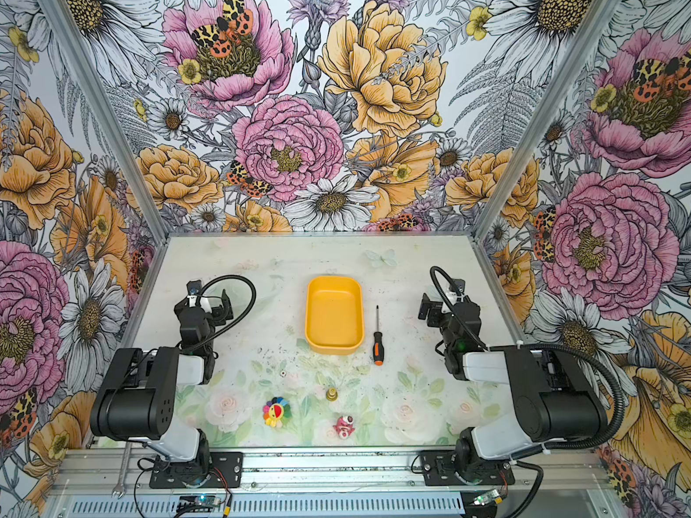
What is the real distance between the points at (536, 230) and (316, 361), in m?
0.75
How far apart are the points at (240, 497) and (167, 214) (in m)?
0.92
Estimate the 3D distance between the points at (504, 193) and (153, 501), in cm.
130.5
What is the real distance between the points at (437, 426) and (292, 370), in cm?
38.8
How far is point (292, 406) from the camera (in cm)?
84.5
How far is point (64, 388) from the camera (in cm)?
76.9
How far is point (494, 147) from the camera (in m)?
1.02
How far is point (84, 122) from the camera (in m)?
0.85
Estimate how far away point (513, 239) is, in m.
1.08
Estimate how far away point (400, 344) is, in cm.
96.3
